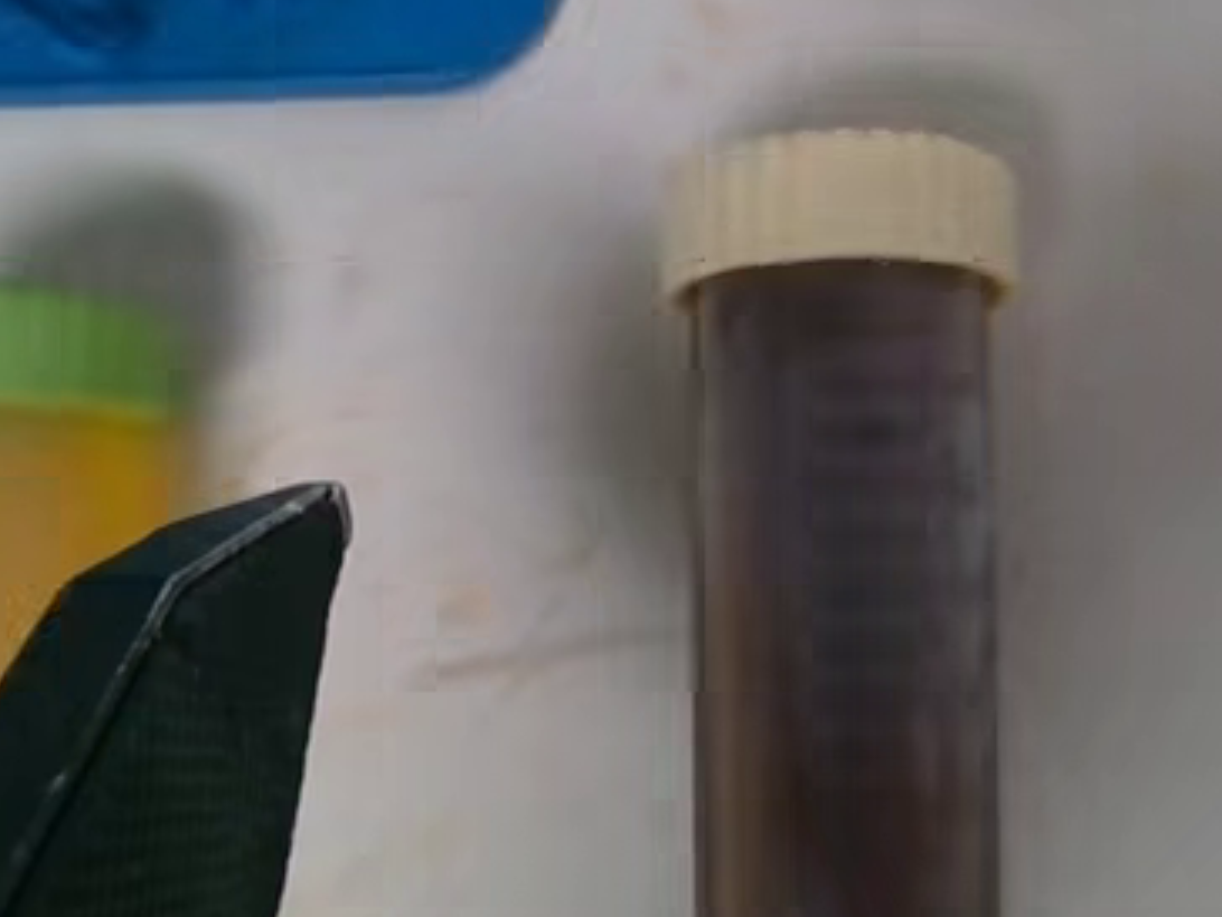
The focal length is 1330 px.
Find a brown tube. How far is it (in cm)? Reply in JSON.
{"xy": [840, 690], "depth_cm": 11.4}
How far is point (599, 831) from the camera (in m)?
0.135
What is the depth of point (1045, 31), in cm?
14.1
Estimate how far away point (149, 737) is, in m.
0.067
